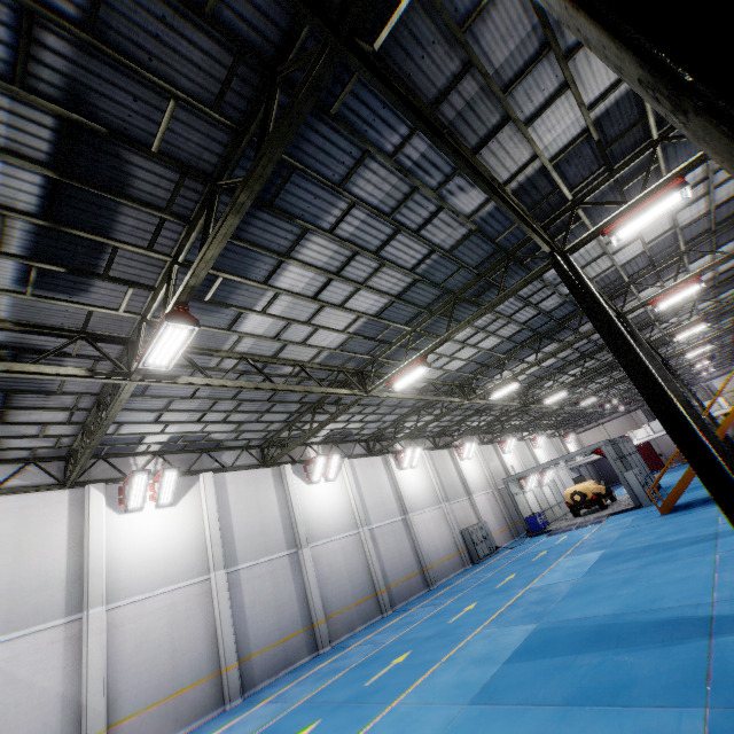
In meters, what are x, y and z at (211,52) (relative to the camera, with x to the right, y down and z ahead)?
(-1.96, -3.97, 4.63)

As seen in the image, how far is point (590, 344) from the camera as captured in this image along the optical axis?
2081 cm

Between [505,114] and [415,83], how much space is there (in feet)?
6.52

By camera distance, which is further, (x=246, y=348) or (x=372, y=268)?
(x=246, y=348)

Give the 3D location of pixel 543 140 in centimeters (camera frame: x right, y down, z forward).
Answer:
(356, -458, 741)

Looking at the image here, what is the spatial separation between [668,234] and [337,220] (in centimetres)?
1195

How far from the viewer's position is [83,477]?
12992 millimetres

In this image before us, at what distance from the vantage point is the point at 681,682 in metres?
5.59

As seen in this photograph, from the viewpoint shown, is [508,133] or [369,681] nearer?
[508,133]

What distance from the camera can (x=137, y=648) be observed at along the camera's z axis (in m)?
11.6

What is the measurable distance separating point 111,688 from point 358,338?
502 inches

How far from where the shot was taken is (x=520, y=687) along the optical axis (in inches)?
279

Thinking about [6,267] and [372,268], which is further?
[372,268]

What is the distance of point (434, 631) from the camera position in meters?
12.7

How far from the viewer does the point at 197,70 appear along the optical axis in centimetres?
475

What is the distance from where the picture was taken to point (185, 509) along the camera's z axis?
14.6 metres

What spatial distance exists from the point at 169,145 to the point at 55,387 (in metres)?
7.55

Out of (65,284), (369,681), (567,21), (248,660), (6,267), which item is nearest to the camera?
(567,21)

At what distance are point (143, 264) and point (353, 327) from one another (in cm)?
587

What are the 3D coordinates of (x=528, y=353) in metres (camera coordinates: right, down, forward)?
(8.27, -0.68, 18.84)

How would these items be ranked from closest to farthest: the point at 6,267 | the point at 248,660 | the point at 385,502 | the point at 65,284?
1. the point at 6,267
2. the point at 65,284
3. the point at 248,660
4. the point at 385,502

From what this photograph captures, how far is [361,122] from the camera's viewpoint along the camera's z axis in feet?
19.6

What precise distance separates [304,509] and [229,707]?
746 cm
